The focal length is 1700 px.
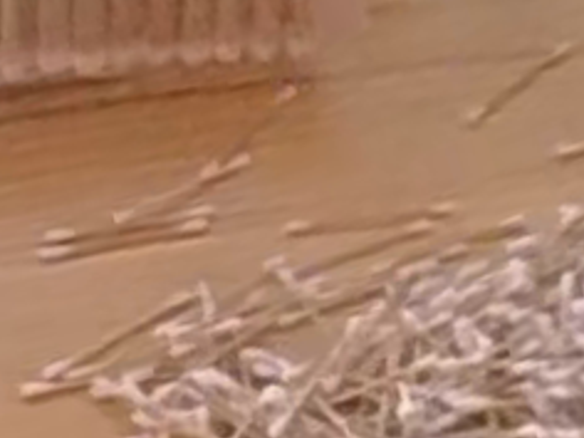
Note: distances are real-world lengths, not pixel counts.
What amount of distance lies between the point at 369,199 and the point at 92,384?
14.4 centimetres

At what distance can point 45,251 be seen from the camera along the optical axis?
0.68 m

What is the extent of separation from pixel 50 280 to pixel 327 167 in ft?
0.41

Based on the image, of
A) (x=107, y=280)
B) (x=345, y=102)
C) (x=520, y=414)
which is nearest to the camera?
(x=520, y=414)

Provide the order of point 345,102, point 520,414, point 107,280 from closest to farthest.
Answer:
point 520,414, point 107,280, point 345,102

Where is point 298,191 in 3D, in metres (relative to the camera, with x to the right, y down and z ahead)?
(0.002, -0.011, 0.693)

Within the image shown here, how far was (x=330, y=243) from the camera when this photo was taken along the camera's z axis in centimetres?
67.2

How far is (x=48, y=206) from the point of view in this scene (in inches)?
27.22

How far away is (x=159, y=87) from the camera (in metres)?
0.74

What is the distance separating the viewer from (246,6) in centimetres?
72.2

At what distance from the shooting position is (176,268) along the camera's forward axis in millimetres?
666

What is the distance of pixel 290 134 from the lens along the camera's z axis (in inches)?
28.15

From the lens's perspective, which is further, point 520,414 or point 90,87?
point 90,87

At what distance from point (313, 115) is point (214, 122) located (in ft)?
0.14

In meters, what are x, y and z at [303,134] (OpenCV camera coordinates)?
(0.005, -0.035, 0.716)

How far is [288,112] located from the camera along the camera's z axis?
72.4 cm

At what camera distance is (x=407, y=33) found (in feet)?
2.46

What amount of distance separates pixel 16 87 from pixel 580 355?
283 mm

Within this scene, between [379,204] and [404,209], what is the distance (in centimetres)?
1.0

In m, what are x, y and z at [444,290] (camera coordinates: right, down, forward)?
(0.056, 0.026, 0.638)

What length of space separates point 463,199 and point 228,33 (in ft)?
0.41

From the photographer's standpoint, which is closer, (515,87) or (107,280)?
(107,280)
